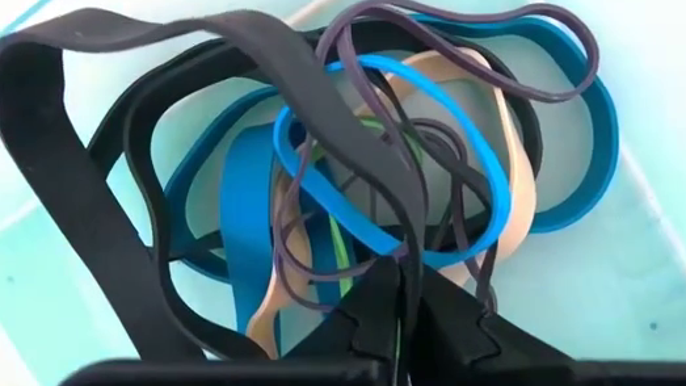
Q1. Work out how far the spot at pixel 598,183 is from the camera's viewpoint.
A1. 4.9 inches.

Q2. The spot at pixel 362,21 vs the spot at pixel 41,376: is the first one farther from the camera?
A2. No.

Q3. From where the camera is, is the spot at pixel 318,343 the more distant one compared to the spot at pixel 426,72?
A3. No.

Q4. What's the spatial distance between the spot at pixel 362,21 and the spot at pixel 598,183?
A4. Roughly 3.3 inches in a straight line.

Q5. From this vantage point, how far off is the spot at pixel 635,173?
A5. It's roughly 5.3 inches from the lens.

Q6. What is the depth value of the spot at pixel 470,99?
A6. About 5.2 inches.

Q7. Measure the straight-line distance from the spot at pixel 318,343 to the spot at pixel 635,173.
A7. Looks like 4.9 inches.

